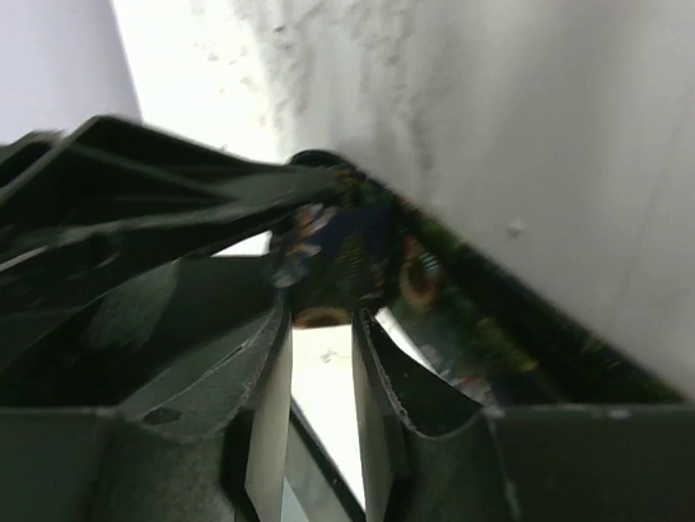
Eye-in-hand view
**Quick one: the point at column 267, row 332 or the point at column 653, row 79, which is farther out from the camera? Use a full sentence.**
Of the pair the point at column 653, row 79 and the point at column 267, row 332, the one farther out is the point at column 267, row 332.

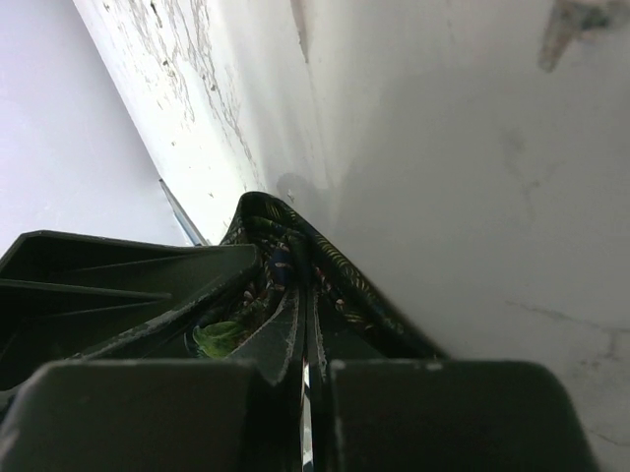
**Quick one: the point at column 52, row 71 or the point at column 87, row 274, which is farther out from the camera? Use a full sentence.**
Of the pair the point at column 87, row 274 and the point at column 52, row 71, the one farther out is the point at column 52, row 71.

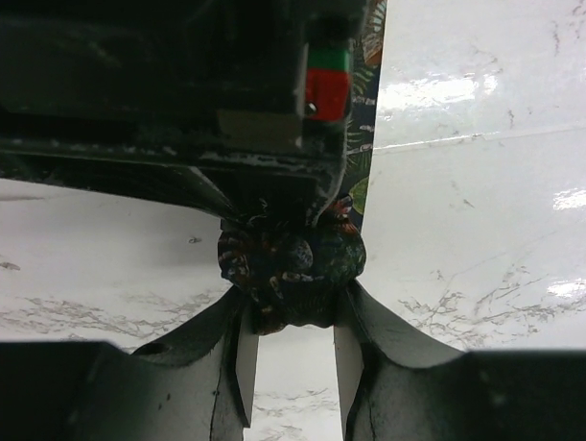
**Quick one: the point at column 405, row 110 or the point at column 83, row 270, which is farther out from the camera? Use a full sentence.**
Of the pair the point at column 83, row 270 and the point at column 405, row 110, the one farther out is the point at column 83, row 270.

